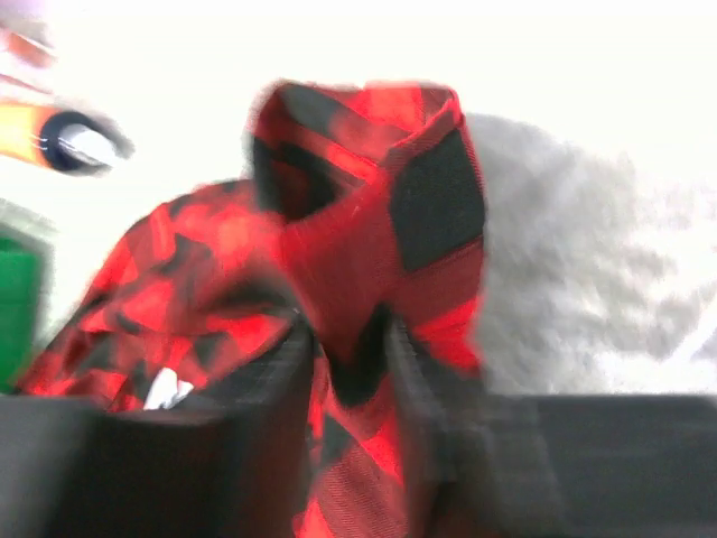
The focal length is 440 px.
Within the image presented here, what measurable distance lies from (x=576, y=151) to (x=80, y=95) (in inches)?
18.09

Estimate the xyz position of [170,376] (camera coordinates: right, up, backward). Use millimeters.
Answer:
(-145, -81, -324)

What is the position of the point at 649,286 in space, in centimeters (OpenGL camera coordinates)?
(12.0, -0.8, -18.6)

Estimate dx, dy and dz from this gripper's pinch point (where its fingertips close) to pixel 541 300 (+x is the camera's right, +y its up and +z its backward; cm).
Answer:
(8.8, 0.2, -5.9)

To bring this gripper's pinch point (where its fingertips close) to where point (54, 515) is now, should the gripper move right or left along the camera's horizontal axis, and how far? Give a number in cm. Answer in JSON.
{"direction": "left", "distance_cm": 2.0}

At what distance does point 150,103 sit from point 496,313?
1.090ft

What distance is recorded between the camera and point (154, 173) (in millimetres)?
366

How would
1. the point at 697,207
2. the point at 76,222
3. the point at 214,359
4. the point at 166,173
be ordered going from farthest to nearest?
the point at 76,222 > the point at 166,173 > the point at 214,359 > the point at 697,207

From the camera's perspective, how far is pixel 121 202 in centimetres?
39.1

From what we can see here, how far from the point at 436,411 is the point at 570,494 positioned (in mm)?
40

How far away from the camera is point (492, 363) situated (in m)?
0.220

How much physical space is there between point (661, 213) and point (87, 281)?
1.502 ft

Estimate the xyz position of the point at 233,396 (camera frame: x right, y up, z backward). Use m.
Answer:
(-0.024, -0.023, -0.079)

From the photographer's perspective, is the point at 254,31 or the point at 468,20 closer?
the point at 468,20

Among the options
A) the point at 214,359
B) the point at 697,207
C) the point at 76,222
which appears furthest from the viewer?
the point at 76,222

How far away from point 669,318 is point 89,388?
0.385 metres

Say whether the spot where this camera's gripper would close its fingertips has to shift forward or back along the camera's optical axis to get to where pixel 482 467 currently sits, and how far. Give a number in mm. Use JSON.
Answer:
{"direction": "back", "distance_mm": 101}

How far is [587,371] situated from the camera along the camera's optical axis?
0.649 ft

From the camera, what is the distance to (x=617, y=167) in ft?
0.631

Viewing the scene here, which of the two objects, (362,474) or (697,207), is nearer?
(697,207)

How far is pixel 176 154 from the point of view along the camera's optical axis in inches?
13.83

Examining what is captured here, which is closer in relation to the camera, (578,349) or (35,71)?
(578,349)

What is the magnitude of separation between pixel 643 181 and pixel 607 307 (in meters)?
0.057

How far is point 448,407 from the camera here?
0.071 metres

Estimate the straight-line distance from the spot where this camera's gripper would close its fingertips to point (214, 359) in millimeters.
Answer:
192

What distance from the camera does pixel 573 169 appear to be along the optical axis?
0.662 feet

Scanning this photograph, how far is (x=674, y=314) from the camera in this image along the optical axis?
0.594 feet
